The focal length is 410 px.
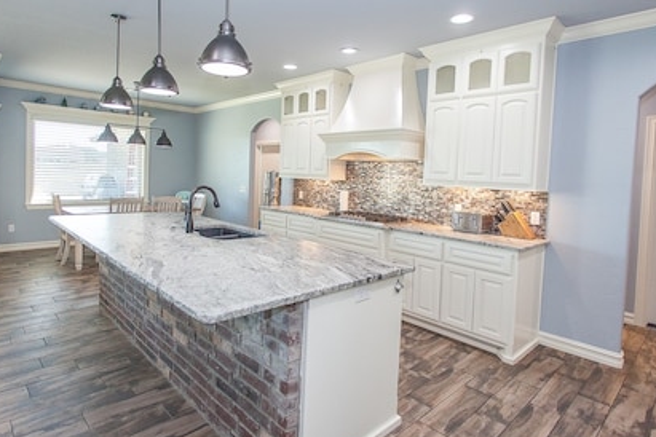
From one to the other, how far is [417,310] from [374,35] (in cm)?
244

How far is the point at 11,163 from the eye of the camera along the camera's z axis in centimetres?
583

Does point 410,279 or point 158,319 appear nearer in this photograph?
point 158,319

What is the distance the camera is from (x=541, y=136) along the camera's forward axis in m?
3.23

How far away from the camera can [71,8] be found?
2899 mm

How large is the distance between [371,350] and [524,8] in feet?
8.23

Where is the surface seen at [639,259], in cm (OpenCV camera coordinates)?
(293, 36, 402)

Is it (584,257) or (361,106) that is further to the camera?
(361,106)

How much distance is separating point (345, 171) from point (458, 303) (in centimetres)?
221

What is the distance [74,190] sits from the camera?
6514 millimetres

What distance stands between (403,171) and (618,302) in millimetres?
2184

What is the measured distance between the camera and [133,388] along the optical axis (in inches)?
101

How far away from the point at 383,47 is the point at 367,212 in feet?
6.22

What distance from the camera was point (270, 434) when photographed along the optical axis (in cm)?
187

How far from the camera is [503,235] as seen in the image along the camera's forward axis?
3.54m

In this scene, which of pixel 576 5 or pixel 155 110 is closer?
pixel 576 5

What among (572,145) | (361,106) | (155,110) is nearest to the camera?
(572,145)

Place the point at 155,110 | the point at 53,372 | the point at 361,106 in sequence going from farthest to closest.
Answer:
the point at 155,110 → the point at 361,106 → the point at 53,372

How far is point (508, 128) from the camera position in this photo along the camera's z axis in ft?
10.8

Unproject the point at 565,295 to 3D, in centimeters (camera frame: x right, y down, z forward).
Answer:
(190, 60, 341)

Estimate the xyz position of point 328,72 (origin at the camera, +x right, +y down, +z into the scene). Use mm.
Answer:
(-9, -1713, 4574)

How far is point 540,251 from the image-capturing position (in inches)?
135

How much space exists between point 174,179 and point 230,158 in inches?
58.1
